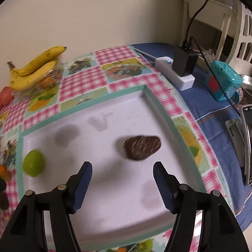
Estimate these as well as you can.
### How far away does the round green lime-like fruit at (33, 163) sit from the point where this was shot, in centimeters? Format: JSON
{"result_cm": 14.7}

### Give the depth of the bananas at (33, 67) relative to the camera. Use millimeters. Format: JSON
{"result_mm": 250}

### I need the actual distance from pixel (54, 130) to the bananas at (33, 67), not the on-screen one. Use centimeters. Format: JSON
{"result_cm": 23.5}

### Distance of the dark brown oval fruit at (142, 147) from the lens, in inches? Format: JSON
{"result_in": 6.2}

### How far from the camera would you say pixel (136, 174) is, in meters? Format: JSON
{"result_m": 0.165}

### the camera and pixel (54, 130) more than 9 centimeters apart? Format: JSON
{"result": true}

